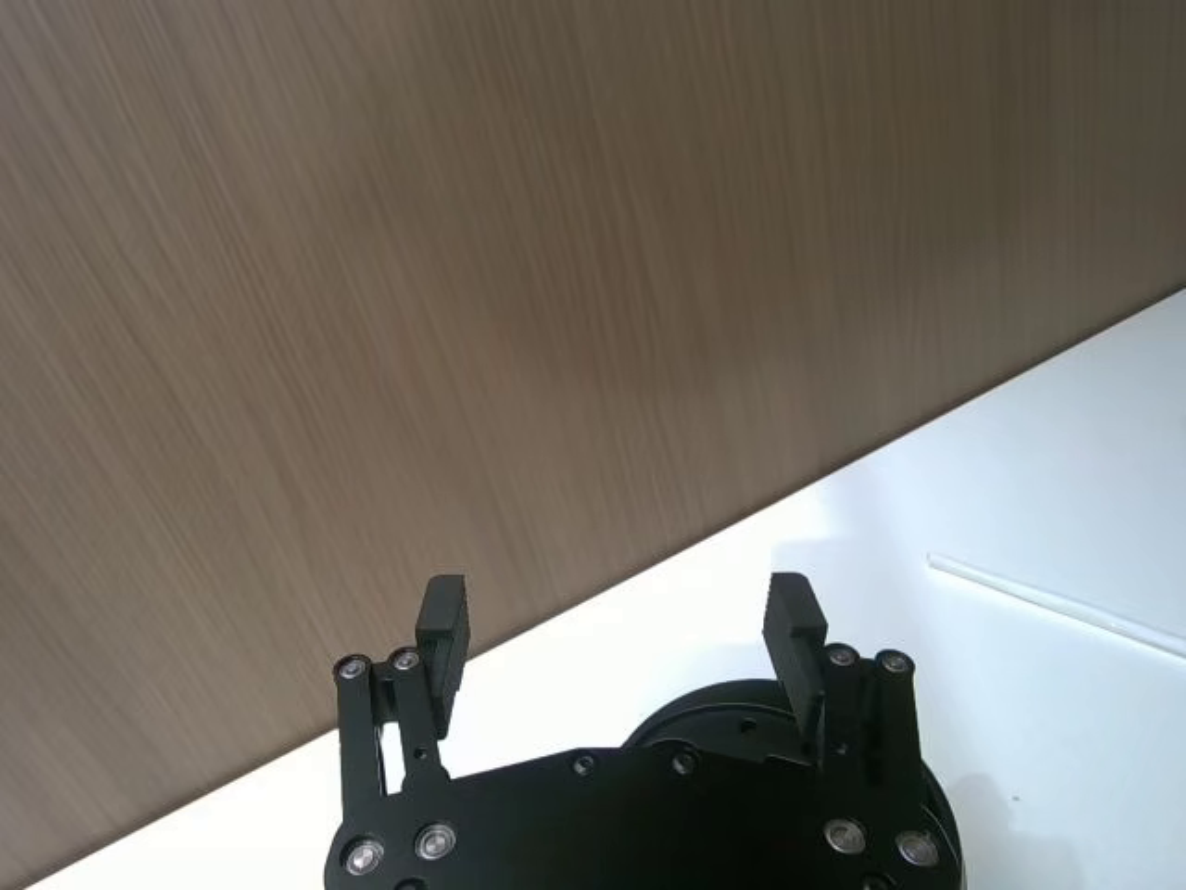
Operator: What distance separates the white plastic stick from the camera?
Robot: about 32.5 cm
